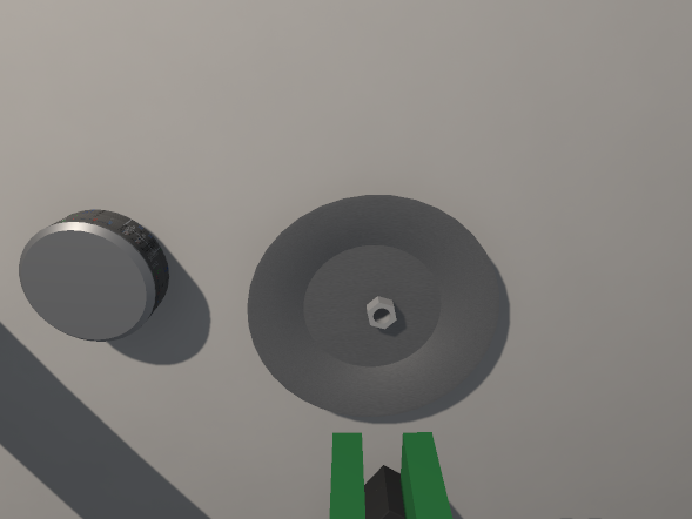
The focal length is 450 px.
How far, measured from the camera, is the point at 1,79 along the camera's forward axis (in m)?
0.269

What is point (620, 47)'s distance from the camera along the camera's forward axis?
10.61 inches

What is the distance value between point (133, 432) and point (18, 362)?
0.104 m

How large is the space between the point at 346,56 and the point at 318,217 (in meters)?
0.098

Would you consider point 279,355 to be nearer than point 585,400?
Yes

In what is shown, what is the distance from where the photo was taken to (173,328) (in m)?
0.336

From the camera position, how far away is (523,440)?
0.385m

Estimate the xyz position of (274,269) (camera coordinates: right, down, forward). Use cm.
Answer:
(-4.9, 0.7, 30.5)

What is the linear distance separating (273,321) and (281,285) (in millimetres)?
28

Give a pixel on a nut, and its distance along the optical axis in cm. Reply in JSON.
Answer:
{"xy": [383, 319], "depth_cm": 32.6}

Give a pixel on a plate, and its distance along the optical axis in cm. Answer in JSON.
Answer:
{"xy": [336, 290], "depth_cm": 32.3}

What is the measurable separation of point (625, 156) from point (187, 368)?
0.346 m

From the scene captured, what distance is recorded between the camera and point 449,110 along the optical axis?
0.281 meters

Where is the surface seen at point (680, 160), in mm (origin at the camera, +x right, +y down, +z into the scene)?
(219, -65, 296)

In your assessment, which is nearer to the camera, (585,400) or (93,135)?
(93,135)

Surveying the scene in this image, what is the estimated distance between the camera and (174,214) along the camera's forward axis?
30.3cm

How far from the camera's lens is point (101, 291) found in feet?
0.936

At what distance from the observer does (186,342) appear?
1.120 ft

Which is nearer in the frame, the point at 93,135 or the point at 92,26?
the point at 92,26

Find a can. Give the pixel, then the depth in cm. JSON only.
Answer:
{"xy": [94, 275], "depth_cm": 28.1}
